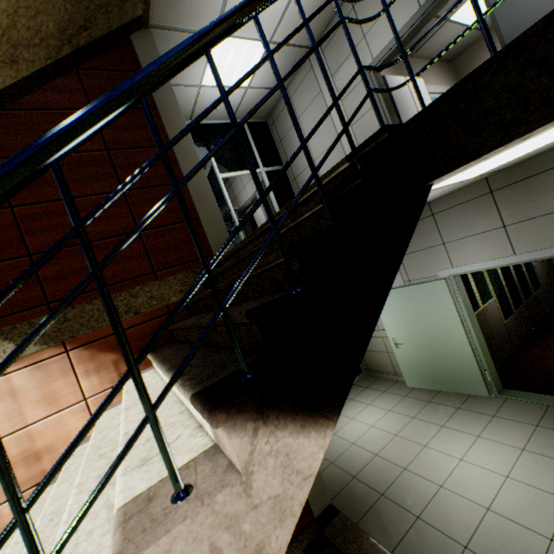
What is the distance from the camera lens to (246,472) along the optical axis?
683 mm

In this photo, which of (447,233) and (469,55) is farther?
(469,55)

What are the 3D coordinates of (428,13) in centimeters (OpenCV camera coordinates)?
(200, -346, 364)

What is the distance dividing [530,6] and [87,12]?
4475 mm

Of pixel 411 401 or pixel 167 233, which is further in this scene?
pixel 411 401

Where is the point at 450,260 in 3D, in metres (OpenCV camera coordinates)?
(2.74, -0.25, 4.38)

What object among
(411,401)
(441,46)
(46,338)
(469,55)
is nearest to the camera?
(46,338)

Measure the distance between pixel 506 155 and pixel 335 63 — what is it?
4079 millimetres

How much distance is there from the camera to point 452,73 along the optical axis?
7516 millimetres

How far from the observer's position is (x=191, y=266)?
11.2 feet

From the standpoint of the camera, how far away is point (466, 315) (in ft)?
14.6

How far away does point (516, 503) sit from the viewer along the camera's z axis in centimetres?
285

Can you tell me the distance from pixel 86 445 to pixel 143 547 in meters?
2.47

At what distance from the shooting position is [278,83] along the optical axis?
1087 mm

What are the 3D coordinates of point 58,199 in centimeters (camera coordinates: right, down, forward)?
(-227, -81, 288)

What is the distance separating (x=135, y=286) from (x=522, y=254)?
189 inches

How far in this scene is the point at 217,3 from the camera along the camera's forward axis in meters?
3.76

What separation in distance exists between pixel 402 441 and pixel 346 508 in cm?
136

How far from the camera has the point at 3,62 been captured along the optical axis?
2.48 meters

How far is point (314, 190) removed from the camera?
5.51 ft

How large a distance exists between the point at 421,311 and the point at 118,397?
4.71 metres

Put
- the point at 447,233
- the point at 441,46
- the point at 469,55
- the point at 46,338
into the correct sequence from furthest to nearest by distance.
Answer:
the point at 469,55
the point at 441,46
the point at 447,233
the point at 46,338

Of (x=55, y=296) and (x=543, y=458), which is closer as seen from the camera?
(x=55, y=296)
